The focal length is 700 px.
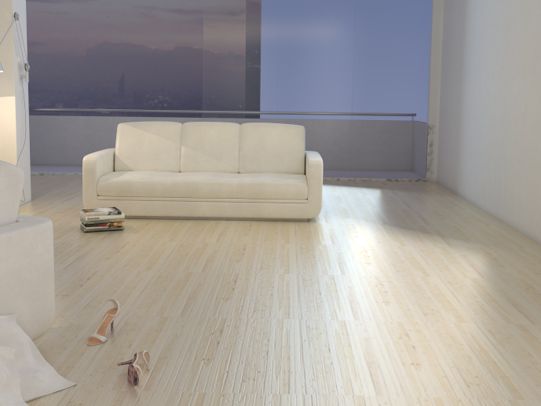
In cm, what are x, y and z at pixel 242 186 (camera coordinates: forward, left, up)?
(623, 25, 15)

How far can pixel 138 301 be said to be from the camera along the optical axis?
3.84 metres

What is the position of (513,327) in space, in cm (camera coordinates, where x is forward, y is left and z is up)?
(351, -121, -62)

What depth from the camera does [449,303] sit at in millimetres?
3884

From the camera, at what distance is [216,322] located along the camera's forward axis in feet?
11.5

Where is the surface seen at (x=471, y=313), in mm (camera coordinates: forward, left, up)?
(3711, -1063, -584)

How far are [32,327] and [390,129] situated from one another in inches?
275

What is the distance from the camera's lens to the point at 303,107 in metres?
9.25

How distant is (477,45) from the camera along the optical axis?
7.31 metres

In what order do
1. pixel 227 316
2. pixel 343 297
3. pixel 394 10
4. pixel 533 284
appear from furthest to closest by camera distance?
pixel 394 10
pixel 533 284
pixel 343 297
pixel 227 316

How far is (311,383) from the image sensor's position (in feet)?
9.17

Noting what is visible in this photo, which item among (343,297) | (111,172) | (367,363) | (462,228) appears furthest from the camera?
(111,172)

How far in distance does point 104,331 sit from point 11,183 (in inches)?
32.4

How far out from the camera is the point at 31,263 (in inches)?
115

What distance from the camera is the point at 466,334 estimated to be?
3.38 m

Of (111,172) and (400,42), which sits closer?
(111,172)

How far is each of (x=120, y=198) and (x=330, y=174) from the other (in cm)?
379

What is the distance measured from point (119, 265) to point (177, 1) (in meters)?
11.3

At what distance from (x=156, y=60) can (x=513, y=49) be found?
32.3ft

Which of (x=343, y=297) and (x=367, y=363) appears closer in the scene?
(x=367, y=363)

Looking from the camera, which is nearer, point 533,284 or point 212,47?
point 533,284

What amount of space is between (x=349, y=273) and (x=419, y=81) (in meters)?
5.30

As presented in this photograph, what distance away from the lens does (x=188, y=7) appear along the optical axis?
15.0 metres
